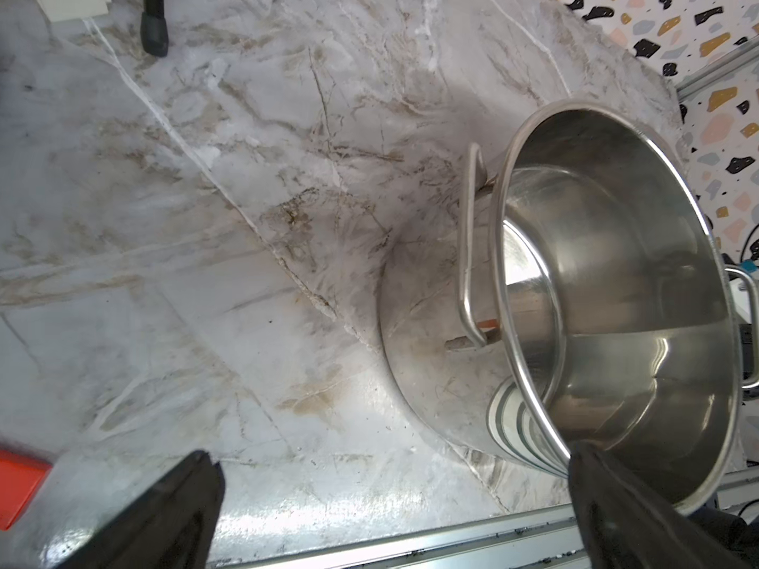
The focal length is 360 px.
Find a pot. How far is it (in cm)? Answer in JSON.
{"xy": [559, 331], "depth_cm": 41.2}
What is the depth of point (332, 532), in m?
0.276
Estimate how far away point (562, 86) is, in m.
0.549
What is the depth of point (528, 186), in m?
0.355
